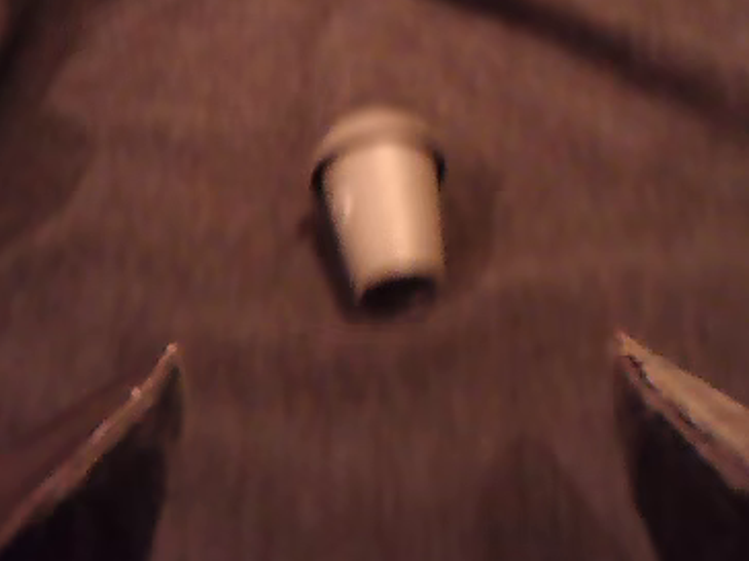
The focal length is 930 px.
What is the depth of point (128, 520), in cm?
11.2
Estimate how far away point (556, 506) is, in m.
0.186
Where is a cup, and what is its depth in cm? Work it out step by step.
Location: (379, 167)
Opposite edges: (355, 111), (422, 290)
Size in the image = √((422 − 355)² + (290 − 111)²) = 191 px
Physical size ≈ 4.7 cm
Distance from the camera = focal length × physical size / size in the image = 930 × 4.7 / 191 = 22.9 cm
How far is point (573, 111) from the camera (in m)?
0.280
